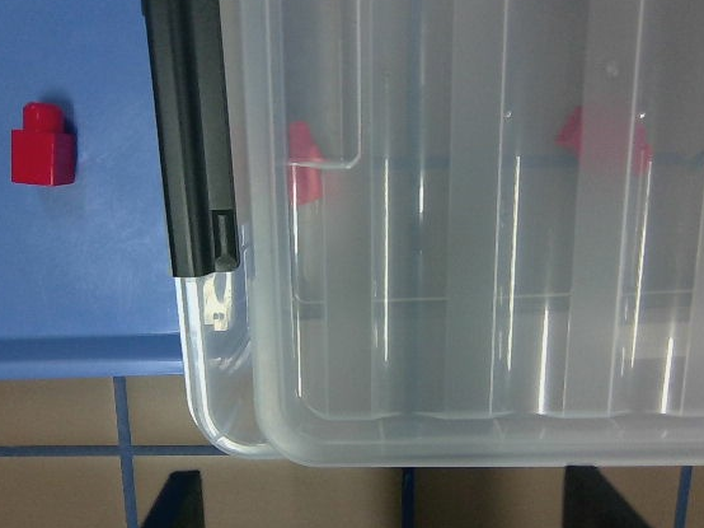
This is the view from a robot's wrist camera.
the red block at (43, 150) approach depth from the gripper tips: 0.272 meters
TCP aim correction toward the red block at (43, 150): 0.221 meters left, 0.111 meters up
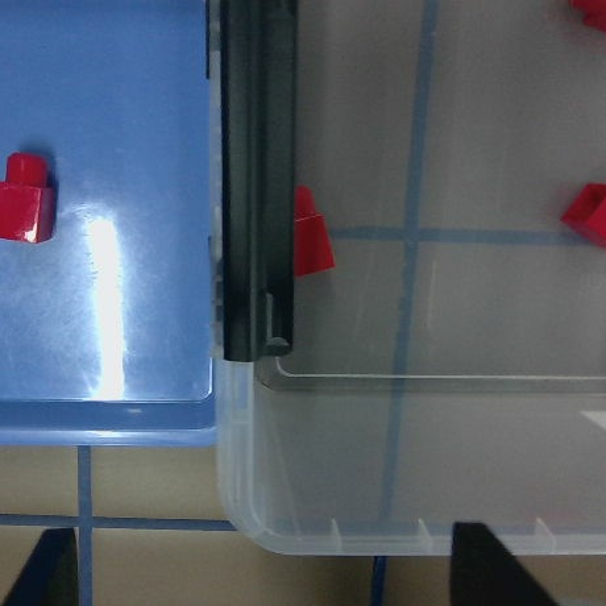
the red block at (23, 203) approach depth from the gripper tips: 0.259 meters
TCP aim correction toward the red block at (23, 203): 0.141 meters left, 0.105 meters up
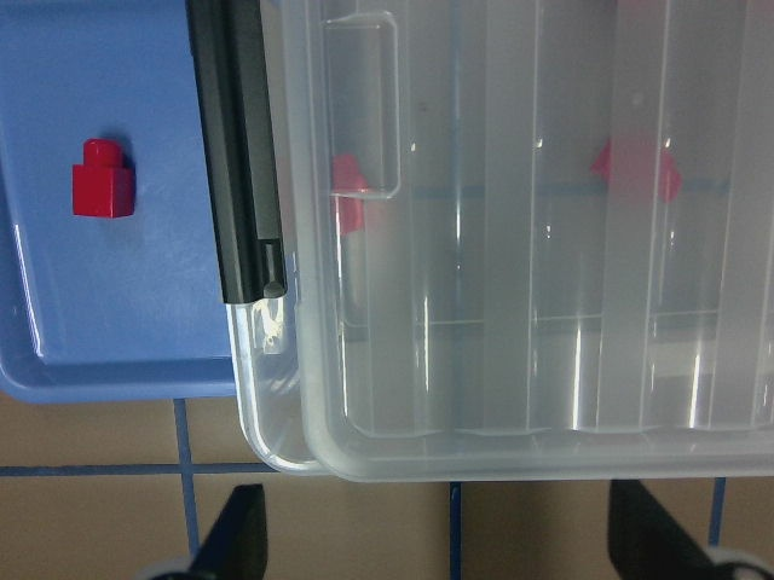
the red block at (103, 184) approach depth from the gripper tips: 0.272 meters
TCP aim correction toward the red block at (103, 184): 0.230 meters left, 0.108 meters up
